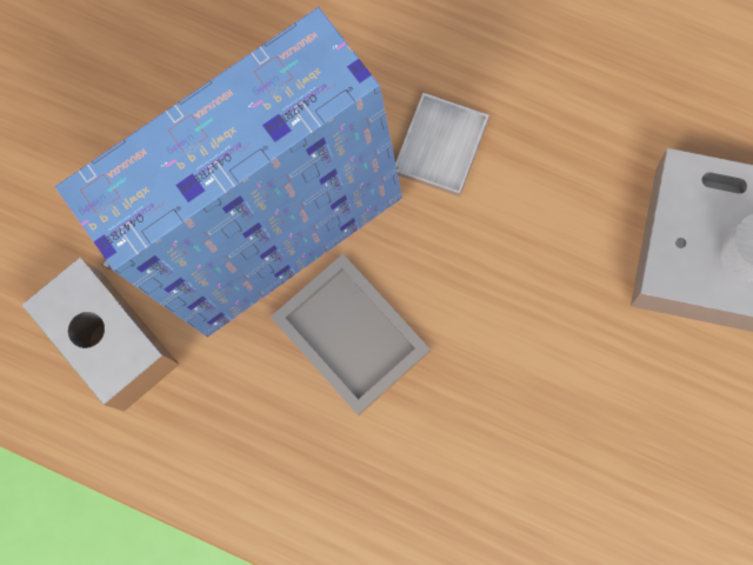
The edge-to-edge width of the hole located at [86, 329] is 1 in.
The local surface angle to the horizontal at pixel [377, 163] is 90°.
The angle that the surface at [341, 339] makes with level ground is 0°.
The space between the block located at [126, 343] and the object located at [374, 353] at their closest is 3 in.
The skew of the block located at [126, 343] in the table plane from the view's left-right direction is 49°.
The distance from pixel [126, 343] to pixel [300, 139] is 10 in.
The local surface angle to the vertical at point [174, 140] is 90°.
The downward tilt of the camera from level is 77°.
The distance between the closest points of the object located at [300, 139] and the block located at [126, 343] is 1 in.
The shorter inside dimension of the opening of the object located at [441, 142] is 2 in.
